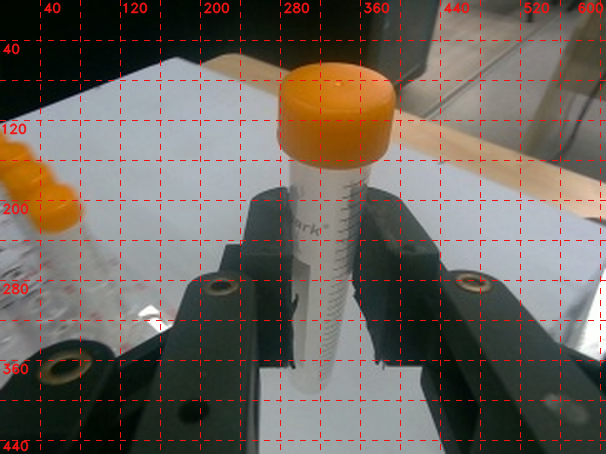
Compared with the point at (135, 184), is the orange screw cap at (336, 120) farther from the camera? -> Nope
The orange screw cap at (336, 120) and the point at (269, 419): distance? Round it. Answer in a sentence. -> From the orange screw cap at (336, 120) to the point at (269, 419) it is 8 in.
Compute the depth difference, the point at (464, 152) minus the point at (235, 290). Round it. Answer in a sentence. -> How much farther the point at (464, 152) is than the point at (235, 290) from the camera: 15 in.
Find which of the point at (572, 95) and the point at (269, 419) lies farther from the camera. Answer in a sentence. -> In this photo, of the point at (572, 95) and the point at (269, 419), the more distant one is the point at (572, 95).
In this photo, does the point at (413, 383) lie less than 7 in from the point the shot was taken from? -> Nope
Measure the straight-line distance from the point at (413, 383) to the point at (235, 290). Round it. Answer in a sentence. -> The distance of the point at (413, 383) from the point at (235, 290) is about 8 in.
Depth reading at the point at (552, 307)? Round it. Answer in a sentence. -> Measured from the camera, the point at (552, 307) is 11 in away.
